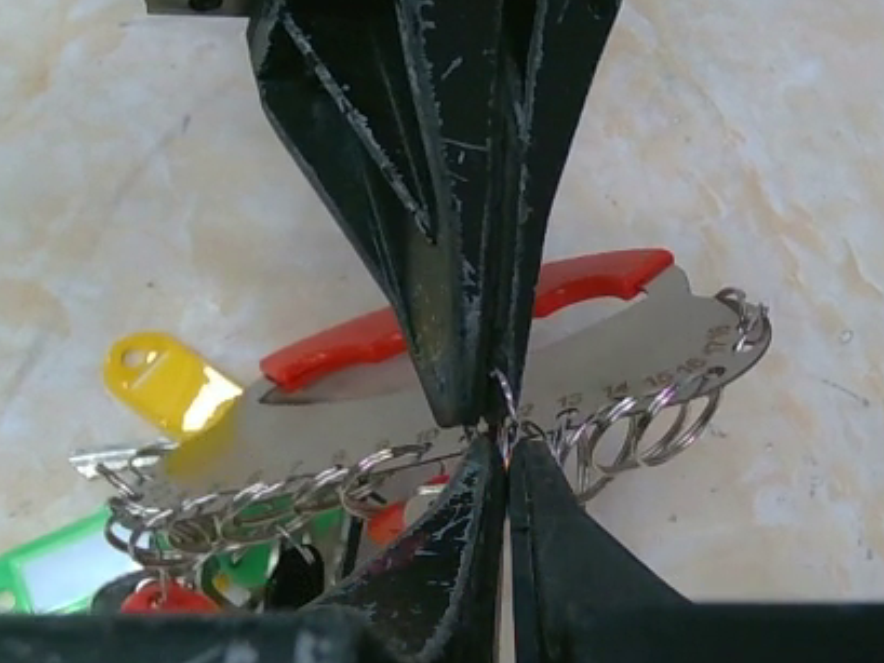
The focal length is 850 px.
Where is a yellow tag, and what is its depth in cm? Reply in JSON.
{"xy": [158, 379], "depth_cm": 22.9}
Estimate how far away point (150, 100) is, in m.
0.263
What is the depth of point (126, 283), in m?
0.239
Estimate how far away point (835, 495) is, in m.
0.277
